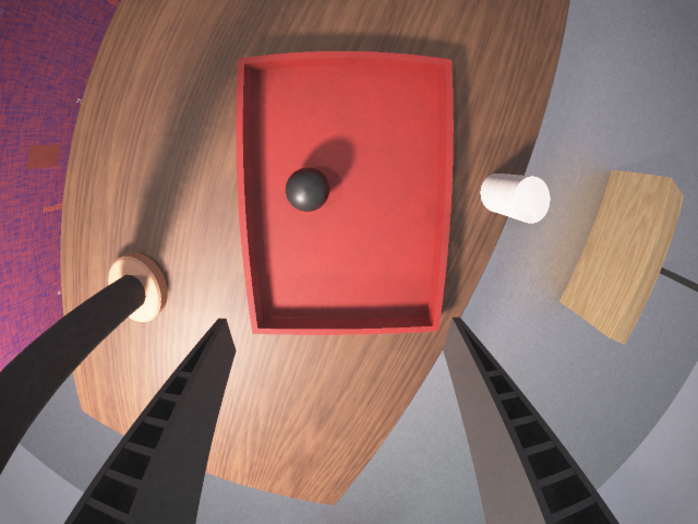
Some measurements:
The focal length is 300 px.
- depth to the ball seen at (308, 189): 26.2 cm
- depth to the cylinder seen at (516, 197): 24.3 cm
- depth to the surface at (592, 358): 145.1 cm
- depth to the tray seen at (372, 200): 30.9 cm
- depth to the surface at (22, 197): 27.7 cm
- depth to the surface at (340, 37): 25.8 cm
